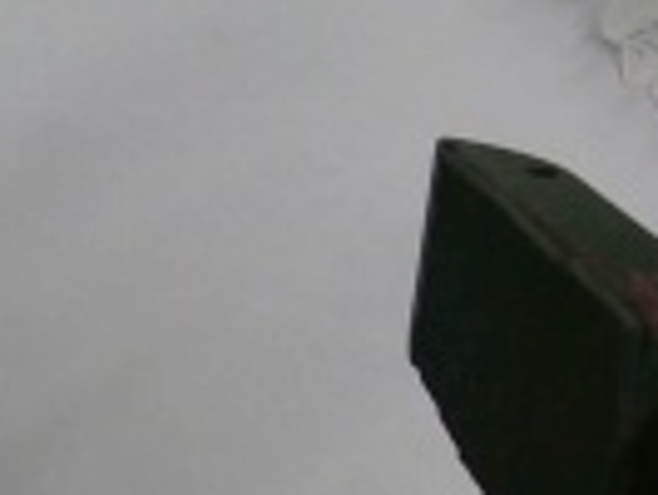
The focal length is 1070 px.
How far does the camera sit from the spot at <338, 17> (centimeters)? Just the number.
25.3
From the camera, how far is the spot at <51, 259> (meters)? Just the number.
0.207
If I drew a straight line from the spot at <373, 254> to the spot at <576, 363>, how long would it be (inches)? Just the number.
5.5
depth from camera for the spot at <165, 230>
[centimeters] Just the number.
21.8
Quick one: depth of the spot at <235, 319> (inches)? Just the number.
8.4
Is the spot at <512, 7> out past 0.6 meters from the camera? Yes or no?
no
